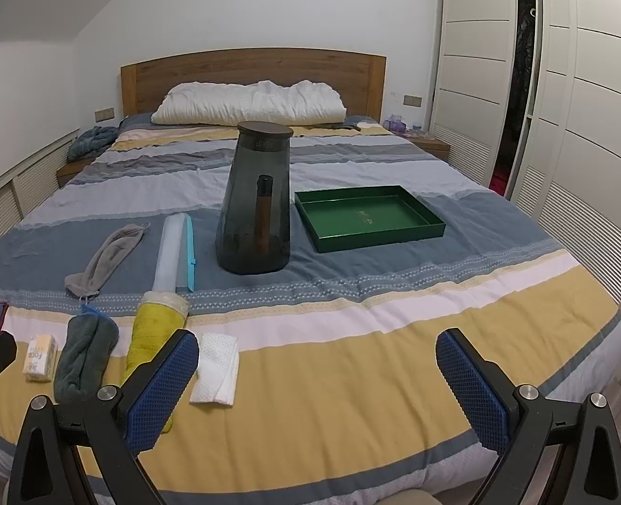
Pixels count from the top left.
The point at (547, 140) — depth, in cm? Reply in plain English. Close to 106.1 centimeters.
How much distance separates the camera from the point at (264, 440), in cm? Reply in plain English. Its depth is about 25.4 centimeters.
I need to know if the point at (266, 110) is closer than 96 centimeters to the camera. no
